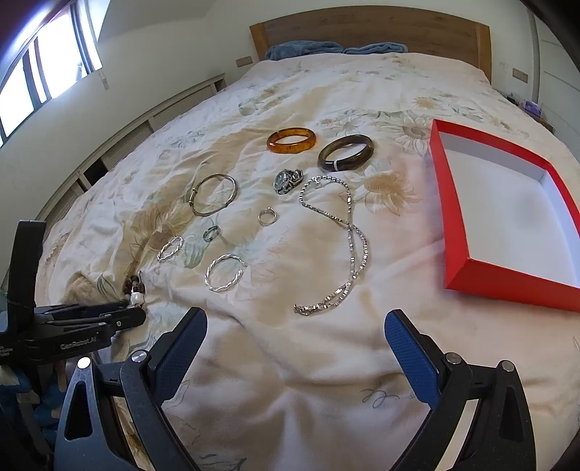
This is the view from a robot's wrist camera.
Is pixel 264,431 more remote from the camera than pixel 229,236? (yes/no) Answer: No.
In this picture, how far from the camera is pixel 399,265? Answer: About 15.5 cm.
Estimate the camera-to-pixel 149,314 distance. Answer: It's about 17.5 cm away.
